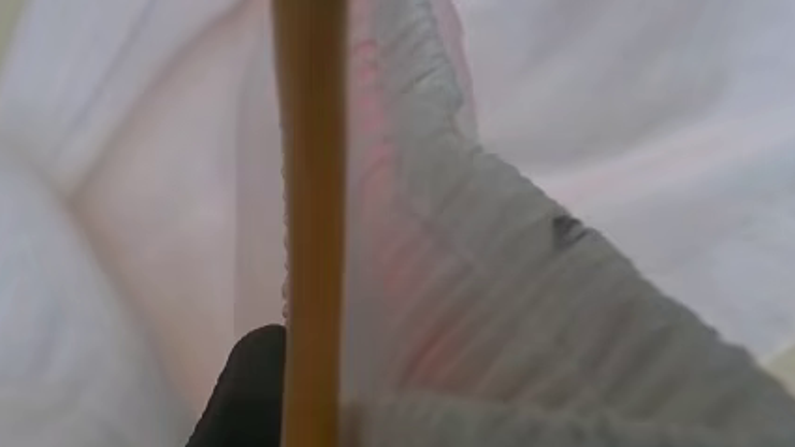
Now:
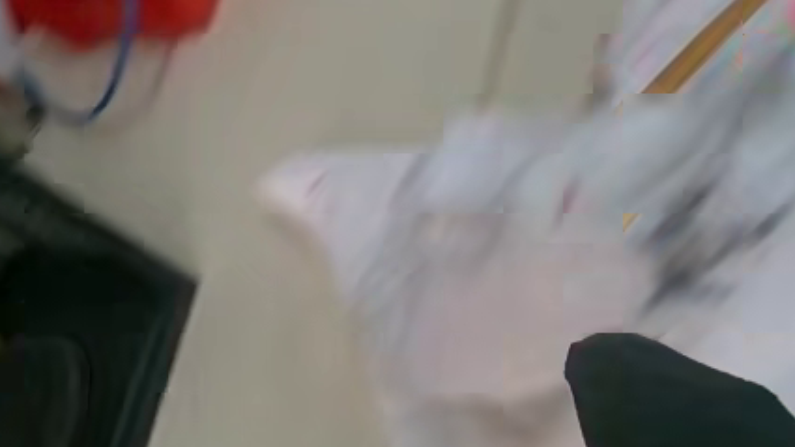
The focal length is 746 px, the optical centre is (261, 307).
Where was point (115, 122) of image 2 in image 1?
out of view
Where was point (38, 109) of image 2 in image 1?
out of view
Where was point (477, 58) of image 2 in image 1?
out of view
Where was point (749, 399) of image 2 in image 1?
on the gripper
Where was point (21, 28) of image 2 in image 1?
out of view
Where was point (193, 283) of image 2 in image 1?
out of view
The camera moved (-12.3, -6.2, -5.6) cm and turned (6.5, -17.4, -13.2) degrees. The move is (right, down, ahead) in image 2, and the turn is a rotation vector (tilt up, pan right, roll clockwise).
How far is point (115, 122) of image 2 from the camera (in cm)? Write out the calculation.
Match in image 1: out of view, so can't triangulate
Estimated depth ≈ 52.9 cm
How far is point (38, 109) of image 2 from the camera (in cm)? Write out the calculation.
Match in image 1: out of view, so can't triangulate
Estimated depth ≈ 57.1 cm
